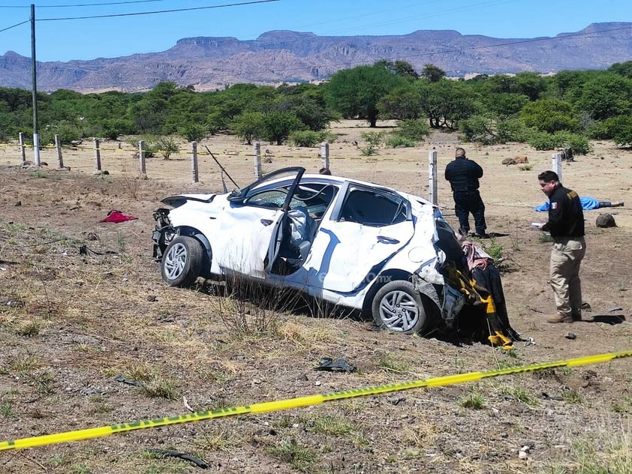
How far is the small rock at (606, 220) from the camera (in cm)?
1492.2
